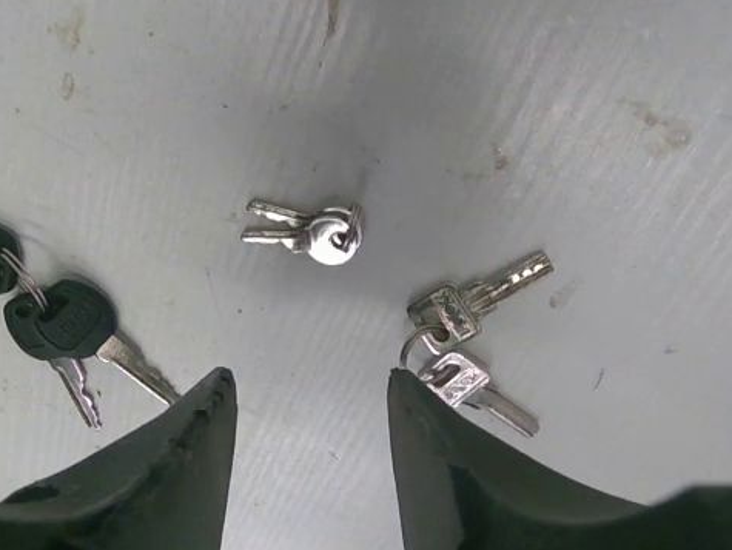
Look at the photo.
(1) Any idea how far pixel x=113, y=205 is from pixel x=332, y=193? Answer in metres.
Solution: 0.063 m
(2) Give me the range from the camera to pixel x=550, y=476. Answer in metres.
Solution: 0.083 m
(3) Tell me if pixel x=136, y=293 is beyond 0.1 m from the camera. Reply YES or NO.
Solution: YES
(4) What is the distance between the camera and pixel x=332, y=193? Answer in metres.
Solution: 0.163 m
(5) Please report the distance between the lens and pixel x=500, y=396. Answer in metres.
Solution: 0.182 m
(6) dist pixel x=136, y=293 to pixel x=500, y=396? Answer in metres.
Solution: 0.115 m
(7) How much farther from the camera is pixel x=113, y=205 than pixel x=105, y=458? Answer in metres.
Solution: 0.082 m
